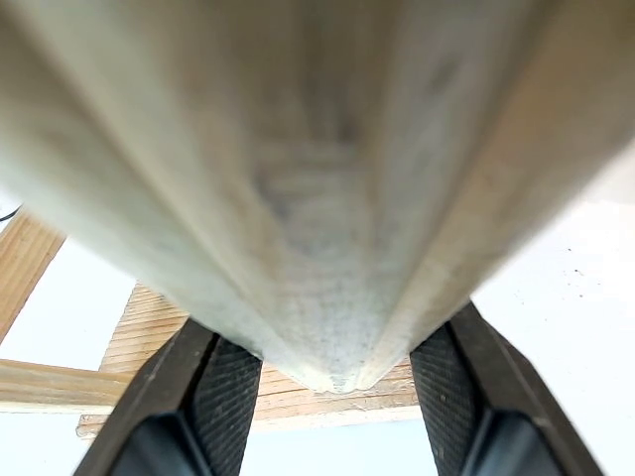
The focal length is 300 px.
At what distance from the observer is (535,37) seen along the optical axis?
0.031 metres

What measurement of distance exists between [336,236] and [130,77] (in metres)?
0.031

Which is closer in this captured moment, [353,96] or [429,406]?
[353,96]

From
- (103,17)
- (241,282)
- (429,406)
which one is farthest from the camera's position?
(429,406)

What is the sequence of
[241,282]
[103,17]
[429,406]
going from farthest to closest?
[429,406]
[241,282]
[103,17]

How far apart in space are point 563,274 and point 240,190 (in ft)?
0.861

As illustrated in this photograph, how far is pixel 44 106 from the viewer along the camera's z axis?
3.4 cm

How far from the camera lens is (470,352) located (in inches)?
2.41

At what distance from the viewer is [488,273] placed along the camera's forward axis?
57 millimetres

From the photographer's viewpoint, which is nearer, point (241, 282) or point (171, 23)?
point (171, 23)

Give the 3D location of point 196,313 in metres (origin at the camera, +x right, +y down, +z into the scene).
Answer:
(-0.027, 0.012, 0.064)

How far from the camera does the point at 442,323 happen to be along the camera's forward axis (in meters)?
0.069

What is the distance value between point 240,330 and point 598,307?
0.815 ft

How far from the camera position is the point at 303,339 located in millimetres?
68

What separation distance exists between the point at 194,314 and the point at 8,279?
0.195 metres

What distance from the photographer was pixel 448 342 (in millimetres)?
64

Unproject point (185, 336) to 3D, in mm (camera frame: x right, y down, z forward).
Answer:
(-31, 17, 66)

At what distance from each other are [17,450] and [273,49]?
1.037ft

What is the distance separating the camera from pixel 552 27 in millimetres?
30

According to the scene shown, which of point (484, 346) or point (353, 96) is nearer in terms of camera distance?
point (353, 96)

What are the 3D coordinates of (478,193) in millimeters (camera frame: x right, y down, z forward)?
(22, -9, 42)

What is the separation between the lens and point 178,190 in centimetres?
4.1
